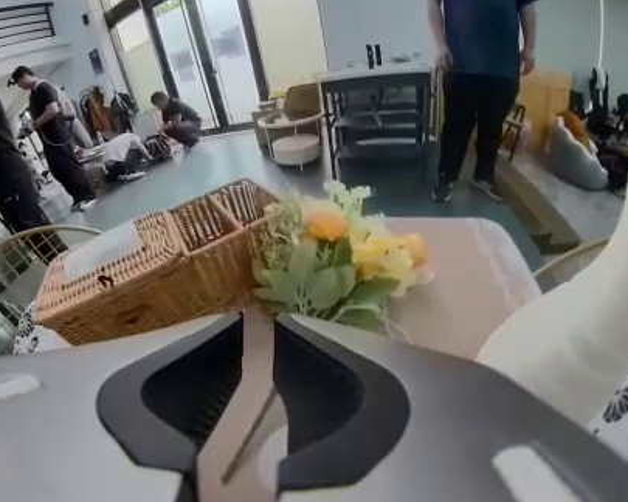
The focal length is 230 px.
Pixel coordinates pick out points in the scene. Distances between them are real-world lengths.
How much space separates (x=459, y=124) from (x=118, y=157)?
305.1 centimetres

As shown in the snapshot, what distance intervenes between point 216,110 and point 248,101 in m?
0.494

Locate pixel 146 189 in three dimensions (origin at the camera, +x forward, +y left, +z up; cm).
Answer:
(192.1, 166.6, 56.3)

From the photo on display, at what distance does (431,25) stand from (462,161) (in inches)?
30.35

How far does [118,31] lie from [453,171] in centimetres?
419.1

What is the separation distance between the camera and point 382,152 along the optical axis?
1.639 m

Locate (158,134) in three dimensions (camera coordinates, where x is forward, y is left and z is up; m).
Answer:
(2.209, 1.862, 1.375)

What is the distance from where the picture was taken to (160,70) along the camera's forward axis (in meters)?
2.073

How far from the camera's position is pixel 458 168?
4.151 ft

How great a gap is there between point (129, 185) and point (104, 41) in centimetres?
216.8

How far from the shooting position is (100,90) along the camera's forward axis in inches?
73.90

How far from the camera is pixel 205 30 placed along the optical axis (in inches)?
70.99

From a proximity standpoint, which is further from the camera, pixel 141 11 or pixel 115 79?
pixel 115 79

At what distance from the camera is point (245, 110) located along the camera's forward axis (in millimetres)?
2578

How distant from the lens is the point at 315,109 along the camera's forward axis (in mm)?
1769

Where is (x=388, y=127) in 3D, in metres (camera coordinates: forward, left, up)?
(1.575, -0.578, 0.878)

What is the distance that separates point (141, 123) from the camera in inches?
84.97

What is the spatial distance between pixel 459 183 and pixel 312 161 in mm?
1126

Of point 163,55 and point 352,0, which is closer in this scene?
point 352,0

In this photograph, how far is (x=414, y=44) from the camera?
1.690 m

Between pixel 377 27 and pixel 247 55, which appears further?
pixel 247 55
